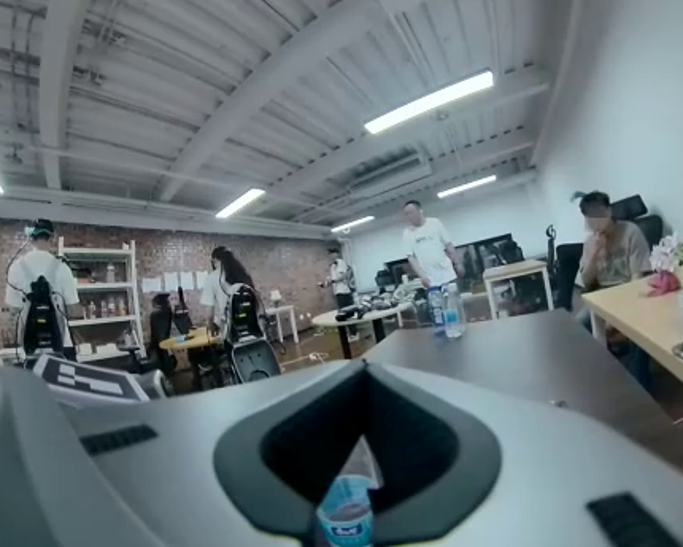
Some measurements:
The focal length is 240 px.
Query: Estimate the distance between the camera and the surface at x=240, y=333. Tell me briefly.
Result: I'd estimate 6.0 feet.
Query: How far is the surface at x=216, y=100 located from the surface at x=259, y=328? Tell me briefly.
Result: approx 7.5 feet
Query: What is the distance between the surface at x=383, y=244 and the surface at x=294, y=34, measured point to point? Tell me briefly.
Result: Somewhere around 12.6 feet.
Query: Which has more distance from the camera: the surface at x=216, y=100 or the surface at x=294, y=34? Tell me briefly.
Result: My answer is the surface at x=216, y=100.
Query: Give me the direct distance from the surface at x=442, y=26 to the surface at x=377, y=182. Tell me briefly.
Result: That's roughly 9.0 feet.
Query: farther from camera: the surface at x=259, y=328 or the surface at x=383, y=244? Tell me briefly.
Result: Probably the surface at x=383, y=244.
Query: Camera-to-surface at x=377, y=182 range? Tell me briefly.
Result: That's 13.1 feet.
